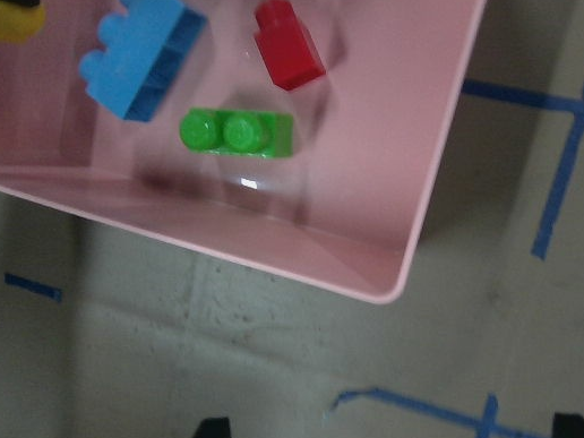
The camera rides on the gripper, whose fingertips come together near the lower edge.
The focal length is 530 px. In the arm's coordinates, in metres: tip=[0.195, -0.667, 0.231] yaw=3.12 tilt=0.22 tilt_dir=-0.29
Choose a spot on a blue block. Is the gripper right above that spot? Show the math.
Blue block: pixel (129, 76)
Going straight down, the gripper lands at: (435, 298)
Error right in the image ≈ -0.213 m
Error up in the image ≈ 0.167 m
Image right, in the arm's axes = (cos(yaw), sin(yaw)) = (cos(3.12), sin(3.12)) = (-1.000, 0.022)
Image up, in the arm's axes = (-sin(yaw), cos(yaw)) = (-0.022, -1.000)
Move = error right × image right + error up × image up = -0.213 × (-1.000, 0.022) + 0.167 × (-0.022, -1.000) = (0.209, -0.172) m
Goal = tip + move = (0.195, -0.667) + (0.209, -0.172) = (0.404, -0.839) m
Distance to move = √(0.209² + (-0.172)²) = 0.271 m
Lined up (within 0.02 m)? 0.271 ≥ 0.02, so no
